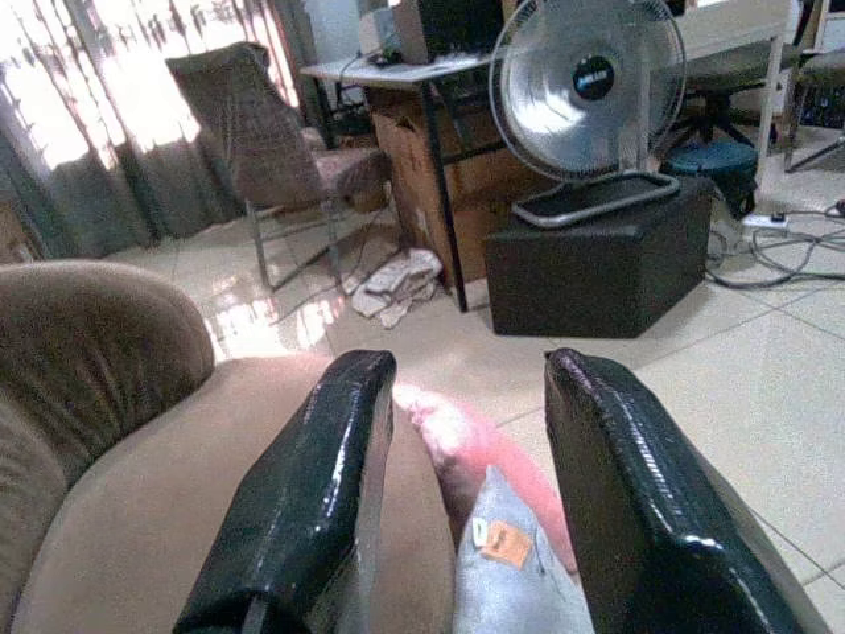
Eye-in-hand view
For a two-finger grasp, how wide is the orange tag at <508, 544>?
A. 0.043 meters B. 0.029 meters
A. 0.043 meters
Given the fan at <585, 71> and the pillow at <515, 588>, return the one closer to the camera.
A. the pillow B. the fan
A. the pillow
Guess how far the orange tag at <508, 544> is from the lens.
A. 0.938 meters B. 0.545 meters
B. 0.545 meters
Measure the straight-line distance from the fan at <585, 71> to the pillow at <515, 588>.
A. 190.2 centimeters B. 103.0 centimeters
B. 103.0 centimeters
